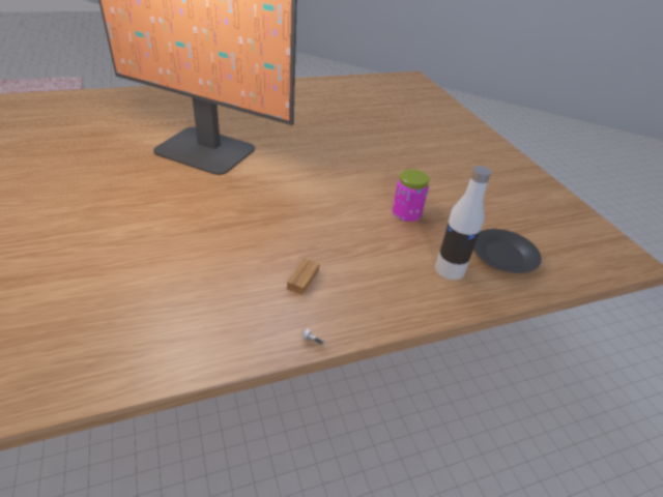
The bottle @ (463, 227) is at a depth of 84.3 cm.
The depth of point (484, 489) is 128.7 cm.
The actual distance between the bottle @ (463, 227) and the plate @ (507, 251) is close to 21.3 cm.
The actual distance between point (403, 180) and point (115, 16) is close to 77.1 cm.
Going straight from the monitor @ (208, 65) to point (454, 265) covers 70.1 cm.
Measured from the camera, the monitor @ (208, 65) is 106.5 cm away.
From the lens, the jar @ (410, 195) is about 100.7 cm away.
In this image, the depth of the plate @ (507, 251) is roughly 100.0 cm.
